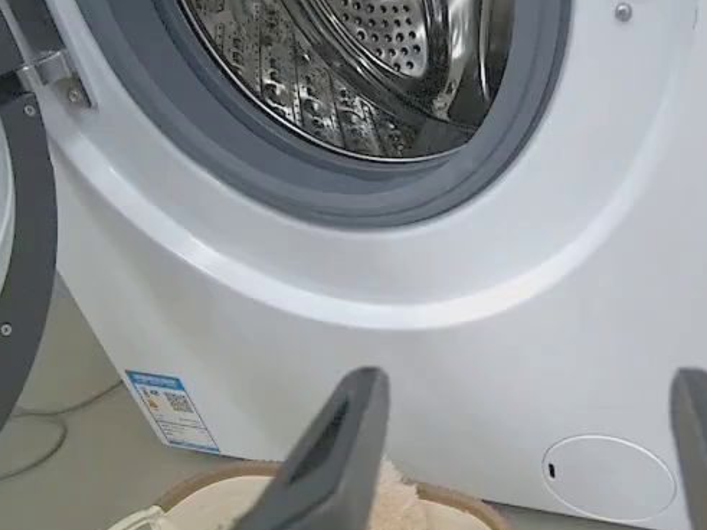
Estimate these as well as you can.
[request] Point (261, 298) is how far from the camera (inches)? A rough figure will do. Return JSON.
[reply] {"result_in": 24}
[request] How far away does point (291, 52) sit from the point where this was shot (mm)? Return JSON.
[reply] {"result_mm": 762}
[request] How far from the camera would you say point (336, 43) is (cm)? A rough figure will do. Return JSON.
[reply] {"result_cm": 79}
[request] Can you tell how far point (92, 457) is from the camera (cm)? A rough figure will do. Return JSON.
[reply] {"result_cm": 89}
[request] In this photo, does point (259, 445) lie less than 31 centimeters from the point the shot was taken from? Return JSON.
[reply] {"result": false}
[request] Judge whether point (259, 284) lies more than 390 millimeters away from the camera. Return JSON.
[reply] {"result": true}
